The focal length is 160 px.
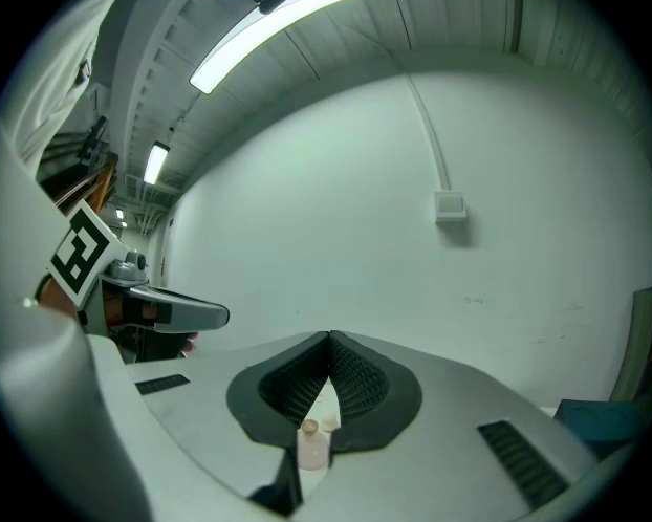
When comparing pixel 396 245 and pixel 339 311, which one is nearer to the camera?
pixel 396 245

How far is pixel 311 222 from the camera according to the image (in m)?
0.645

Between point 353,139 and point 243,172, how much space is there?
866 millimetres

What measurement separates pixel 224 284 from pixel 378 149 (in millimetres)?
1139

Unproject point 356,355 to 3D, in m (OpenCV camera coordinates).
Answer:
(0.015, 0.048, 0.073)

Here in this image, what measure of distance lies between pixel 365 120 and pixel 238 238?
0.953 metres

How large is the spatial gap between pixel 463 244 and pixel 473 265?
0.220 feet

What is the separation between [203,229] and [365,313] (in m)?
1.572

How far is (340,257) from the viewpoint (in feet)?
1.853

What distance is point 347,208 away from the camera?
0.573 meters

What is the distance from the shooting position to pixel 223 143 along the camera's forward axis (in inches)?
57.91

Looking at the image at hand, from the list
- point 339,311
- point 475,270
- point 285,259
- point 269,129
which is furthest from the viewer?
point 269,129

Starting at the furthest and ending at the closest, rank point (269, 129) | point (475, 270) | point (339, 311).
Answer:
point (269, 129) → point (339, 311) → point (475, 270)

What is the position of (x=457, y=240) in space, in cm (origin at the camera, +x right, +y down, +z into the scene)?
(38.8, -5.9, 38.5)

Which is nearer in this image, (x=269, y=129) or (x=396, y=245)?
(x=396, y=245)

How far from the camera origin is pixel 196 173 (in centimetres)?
190.2

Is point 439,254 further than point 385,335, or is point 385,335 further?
point 385,335

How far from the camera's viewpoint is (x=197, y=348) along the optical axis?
117.3cm

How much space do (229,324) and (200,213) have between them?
4.146ft

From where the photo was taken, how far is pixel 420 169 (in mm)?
452

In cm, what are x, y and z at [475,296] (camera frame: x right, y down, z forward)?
(42.4, 10.3, 34.5)

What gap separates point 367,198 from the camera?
0.538m

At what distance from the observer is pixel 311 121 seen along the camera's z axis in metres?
0.746
